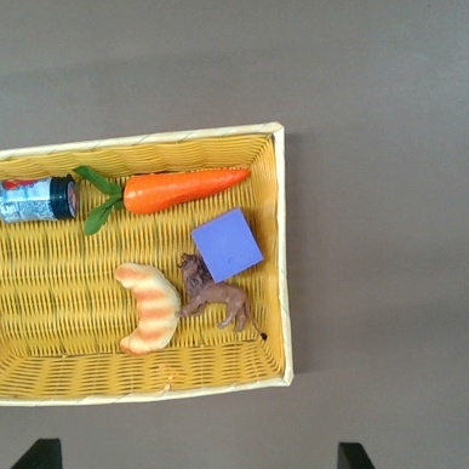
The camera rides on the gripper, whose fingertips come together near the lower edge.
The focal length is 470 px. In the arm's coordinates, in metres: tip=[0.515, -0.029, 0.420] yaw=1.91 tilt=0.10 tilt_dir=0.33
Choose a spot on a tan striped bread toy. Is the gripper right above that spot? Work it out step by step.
Tan striped bread toy: pixel (158, 303)
Going straight down, the gripper lands at: (222, 265)
Offset right in the image ~ -0.076 m
Offset up in the image ~ -0.047 m
Image right, in the arm's axes = (cos(yaw), sin(yaw)) = (cos(1.91), sin(1.91)) = (-0.333, 0.943)
Image up, in the arm's axes = (-sin(yaw), cos(yaw)) = (-0.943, -0.333)
Move = offset right * image right + offset up * image up = -0.076 * (-0.333, 0.943) + (-0.047) * (-0.943, -0.333) = (0.070, -0.056) m
Target = tip + move = (0.515, -0.029) + (0.070, -0.056) = (0.585, -0.085) m
Length of the move = sqrt(0.070**2 + (-0.056)**2) = 0.090 m
Lined up (within 0.02 m)? 0.090 >= 0.02, so no
